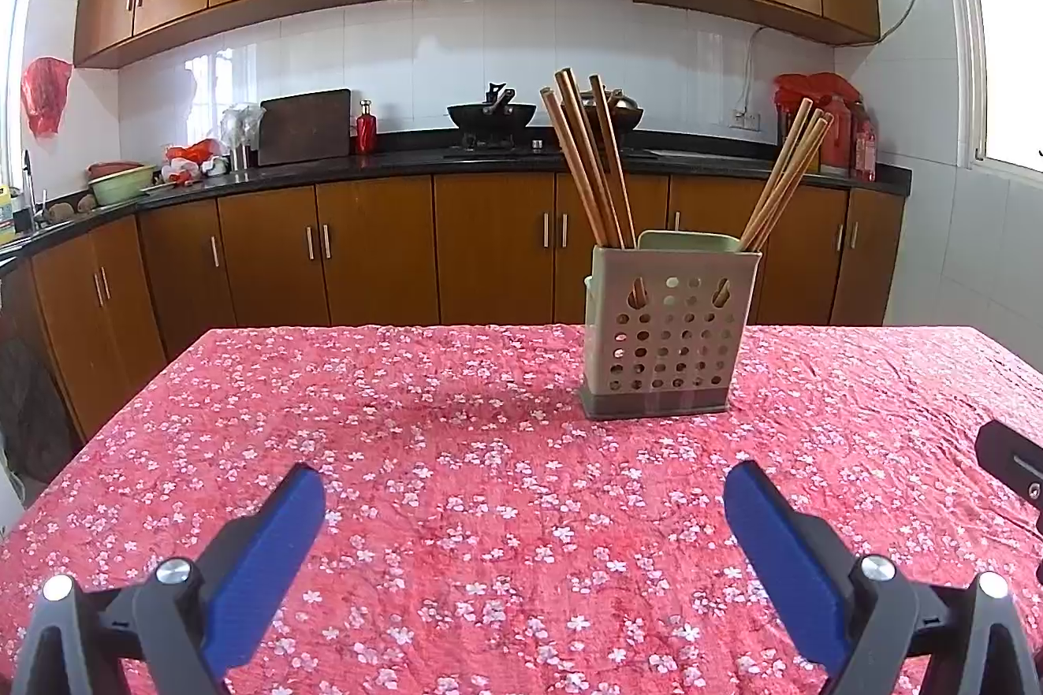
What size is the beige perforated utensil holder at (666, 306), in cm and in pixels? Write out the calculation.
Physical span: about 15.9 cm
Edge pixels: (664, 415), (675, 232)
Span in the image = sqrt((675 - 664)^2 + (415 - 232)^2) = 183 px
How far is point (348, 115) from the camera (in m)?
1.813
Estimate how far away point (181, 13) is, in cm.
123.4
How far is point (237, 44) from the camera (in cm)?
164.7
